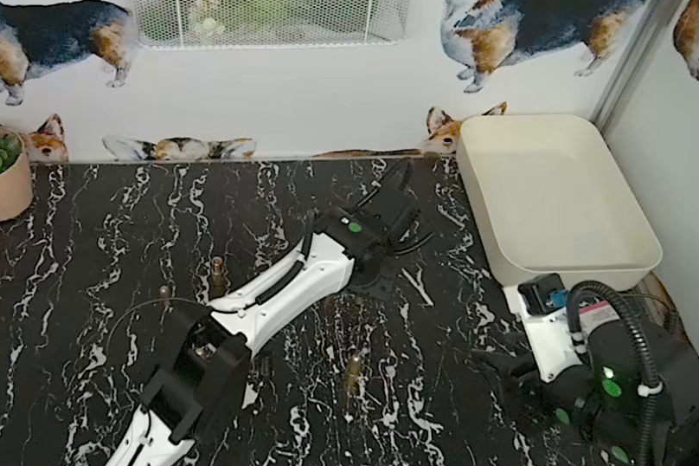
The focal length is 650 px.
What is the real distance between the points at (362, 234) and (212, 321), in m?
0.215
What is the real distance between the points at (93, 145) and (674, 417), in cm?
104.0
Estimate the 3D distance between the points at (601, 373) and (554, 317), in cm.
7.8
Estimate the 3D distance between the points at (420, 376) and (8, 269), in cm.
68.9
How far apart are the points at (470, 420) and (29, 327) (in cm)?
67.8
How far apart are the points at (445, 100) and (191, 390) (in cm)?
78.2
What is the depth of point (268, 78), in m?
1.130
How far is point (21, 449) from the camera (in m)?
0.893
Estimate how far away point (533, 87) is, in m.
1.163
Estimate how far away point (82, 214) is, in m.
1.169
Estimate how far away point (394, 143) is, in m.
1.256
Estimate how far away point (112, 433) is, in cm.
90.3
